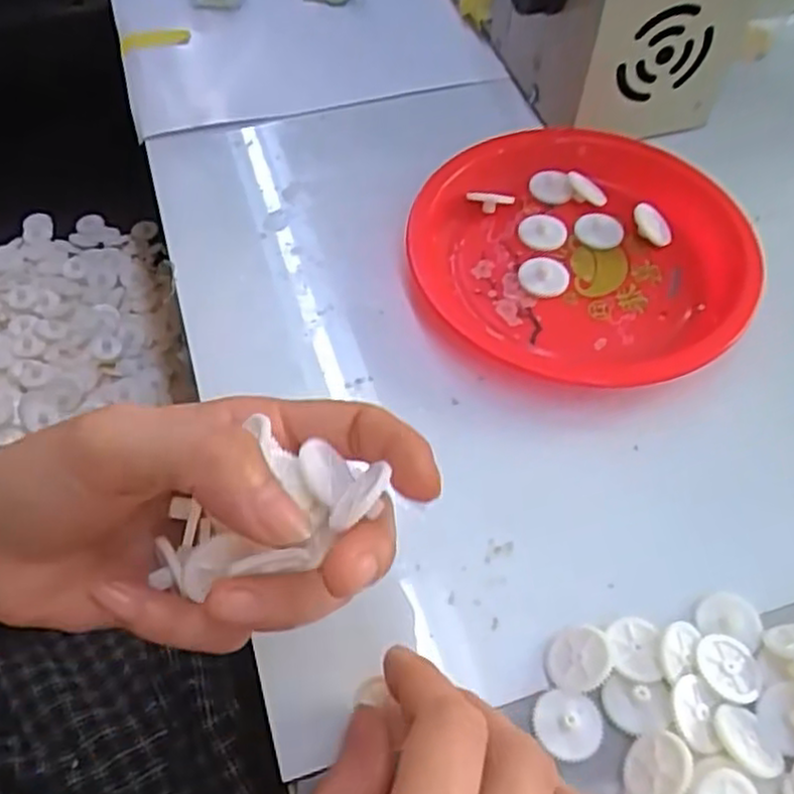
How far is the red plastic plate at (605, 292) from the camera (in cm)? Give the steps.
Edges: (408, 259), (763, 259)
Real size ≈ 16.0 cm
Size in the image = 763 - 408 = 355 px
Focal length ≈ 750 px
Depth = focal length × real size / size in the image = 750 × 16.0 / 355 = 33.8 cm
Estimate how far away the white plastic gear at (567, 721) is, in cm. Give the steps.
Edges: (567, 691), (567, 762)
Real size ≈ 2.2 cm
Size in the image = 762 - 691 = 71 px
Depth = focal length × real size / size in the image = 750 × 2.2 / 71 = 23.2 cm
